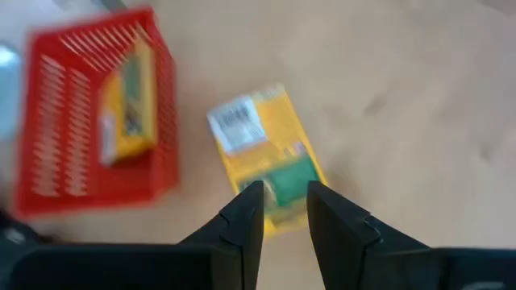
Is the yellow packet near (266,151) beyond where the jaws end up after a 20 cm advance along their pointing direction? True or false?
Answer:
false
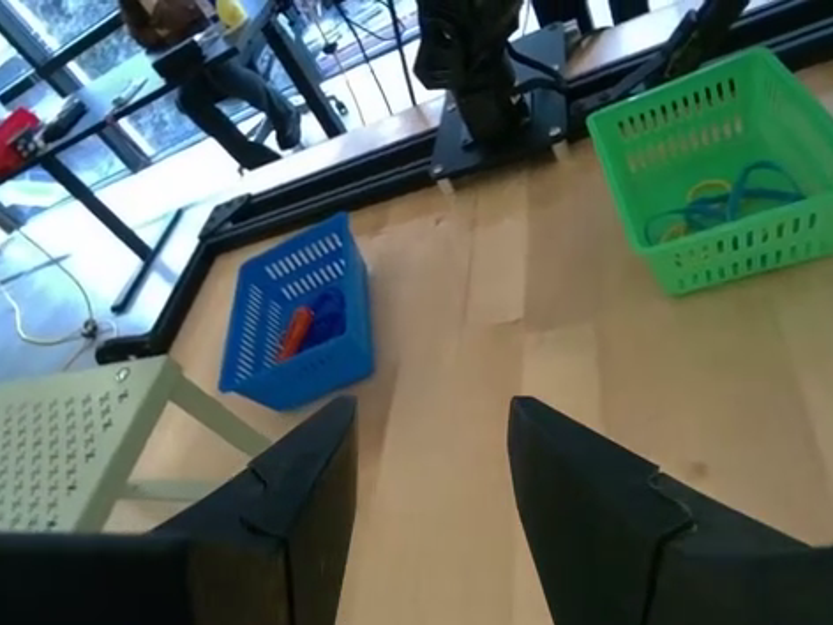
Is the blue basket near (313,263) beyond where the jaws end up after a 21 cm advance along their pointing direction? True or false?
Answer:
true
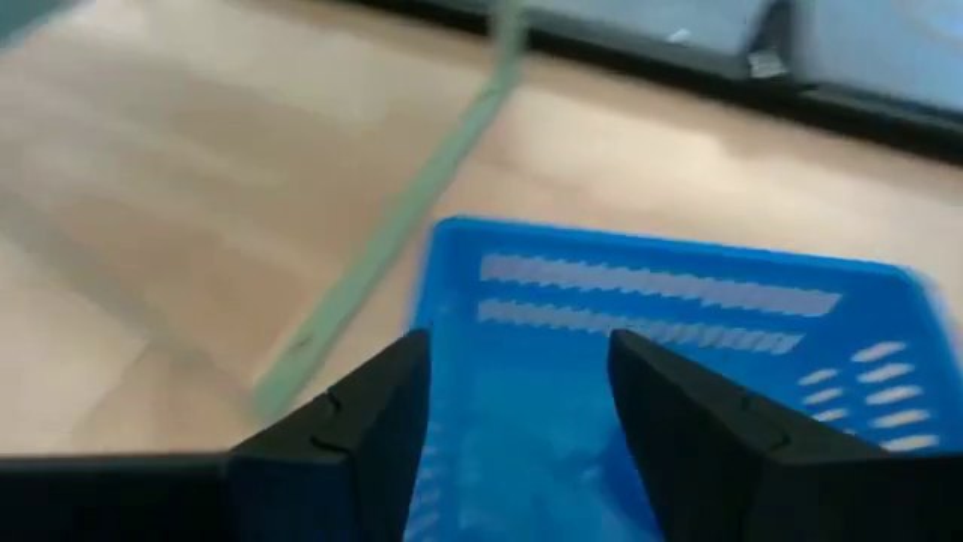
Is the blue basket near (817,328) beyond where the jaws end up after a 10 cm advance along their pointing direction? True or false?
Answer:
false
